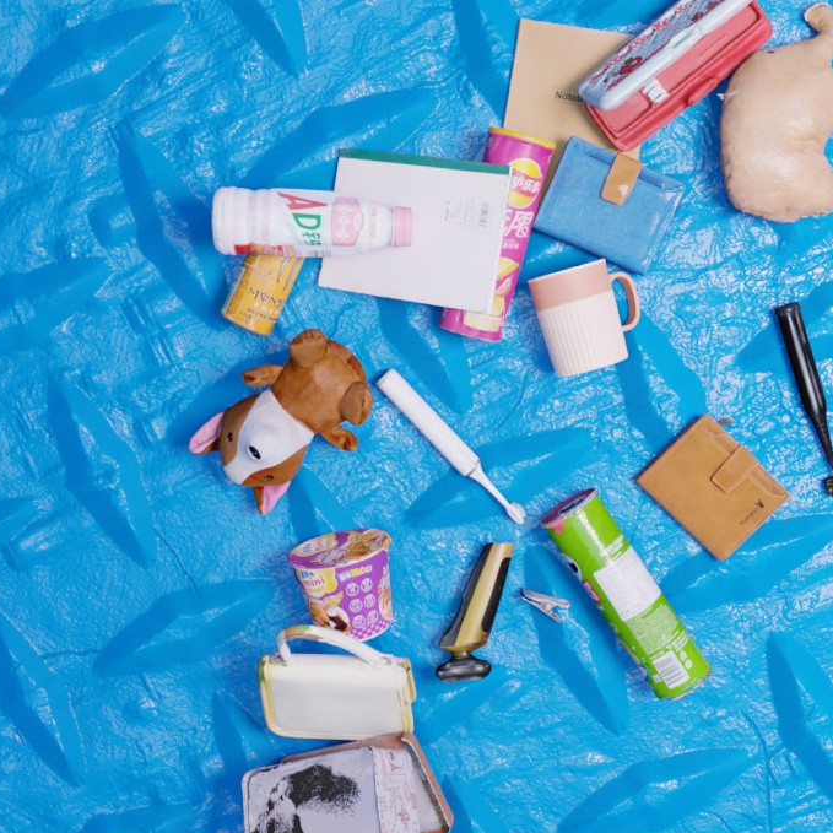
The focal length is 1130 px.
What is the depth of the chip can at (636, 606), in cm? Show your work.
Opposite edges: (563, 501), (691, 692)
True size across the view ≈ 24.7 cm
Apparent size = √((691 − 563)² + (692 − 501)²) = 230 px
Depth = focal length × true size ÷ apparent size = 1130 × 24.7 ÷ 230 = 121.4 cm
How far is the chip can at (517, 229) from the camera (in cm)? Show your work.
Opposite edges: (523, 134), (470, 337)
True size across the view ≈ 21.8 cm
Apparent size = √((523 − 470)² + (337 − 134)²) = 210 px
Depth = focal length × true size ÷ apparent size = 1130 × 21.8 ÷ 210 = 117.3 cm
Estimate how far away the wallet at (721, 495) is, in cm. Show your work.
Opposite edges: (670, 444), (756, 530)
True size across the view ≈ 13.1 cm
Apparent size = √((756 − 670)² + (530 − 444)²) = 122 px
Depth = focal length × true size ÷ apparent size = 1130 × 13.1 ÷ 122 = 121.3 cm
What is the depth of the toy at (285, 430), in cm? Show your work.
Opposite edges: (193, 454), (344, 346)
True size across the view ≈ 19.7 cm
Apparent size = √((344 − 193)² + (454 − 346)²) = 186 px
Depth = focal length × true size ÷ apparent size = 1130 × 19.7 ÷ 186 = 119.7 cm
